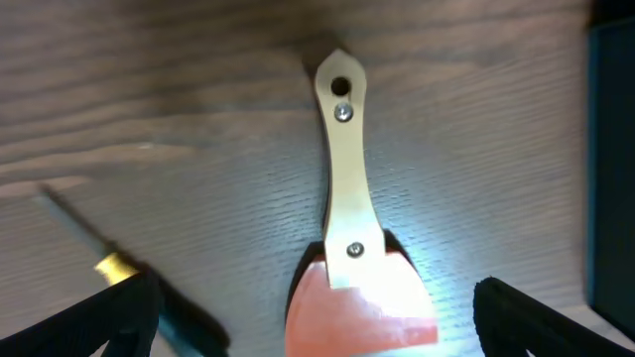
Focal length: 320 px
**Question:** For a person facing the camera, which one is on their right, the orange scraper near (360, 312) or the black screwdriver near (192, 332)?
1) the orange scraper
2) the black screwdriver
**Answer:** 2)

**Question:** If the black screwdriver near (192, 332) were stacked directly on top of the orange scraper near (360, 312), which way would the black screwdriver near (192, 332) have to shift sideways in the image: left or right?
1) right
2) left
**Answer:** 1)

